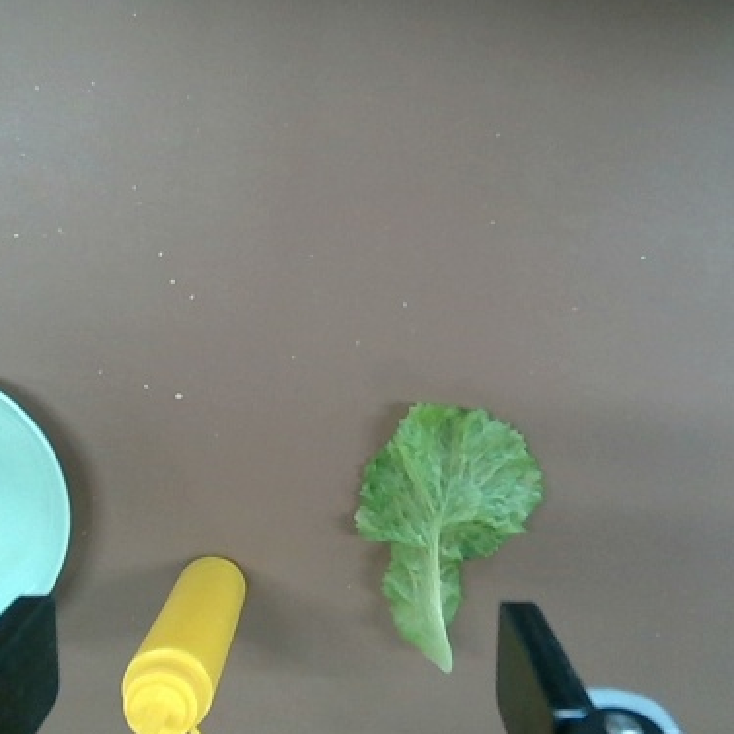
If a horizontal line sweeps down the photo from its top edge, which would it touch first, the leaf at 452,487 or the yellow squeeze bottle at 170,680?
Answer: The leaf.
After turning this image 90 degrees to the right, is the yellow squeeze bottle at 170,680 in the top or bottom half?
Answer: Top.
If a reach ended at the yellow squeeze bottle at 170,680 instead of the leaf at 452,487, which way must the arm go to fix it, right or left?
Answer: Right.
